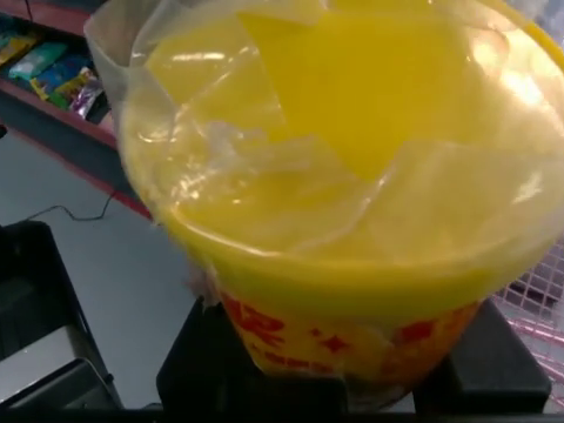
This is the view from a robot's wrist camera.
The spot at pixel 44,131 closer than 100 cm to the lens? (yes/no)
No

The spot at pixel 167,256 closer than 60 cm to the lens? (yes/no)
No

The spot at pixel 122,326 closer than 54 cm to the lens? (yes/no)
No

The spot at pixel 72,170 closer than 300 cm to the lens? (yes/no)
Yes

The spot at pixel 20,127 closer than 100 cm to the lens? (yes/no)
No

The spot at pixel 122,336 closer than 200 cm to the lens? (yes/no)
Yes

What's the camera's distance to the spot at pixel 82,119?
120 cm

